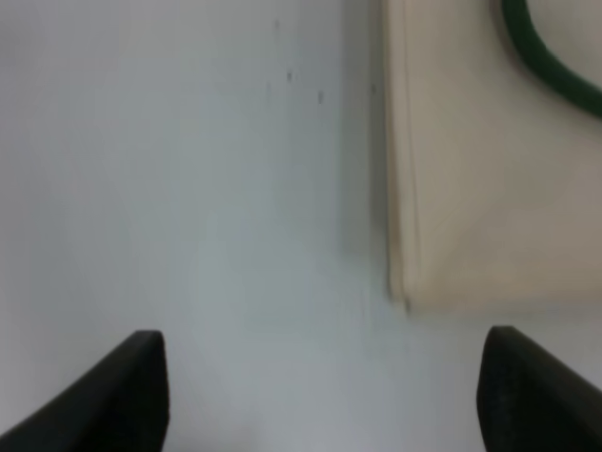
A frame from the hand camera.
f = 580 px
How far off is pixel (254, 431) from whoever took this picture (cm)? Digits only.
36.5
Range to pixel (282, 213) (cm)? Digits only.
37.0
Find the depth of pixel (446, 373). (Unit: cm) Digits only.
36.5
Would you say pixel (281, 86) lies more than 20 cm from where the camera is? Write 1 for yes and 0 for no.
1
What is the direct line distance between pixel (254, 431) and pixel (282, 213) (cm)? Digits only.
13.8
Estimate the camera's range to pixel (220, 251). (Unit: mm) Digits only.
371
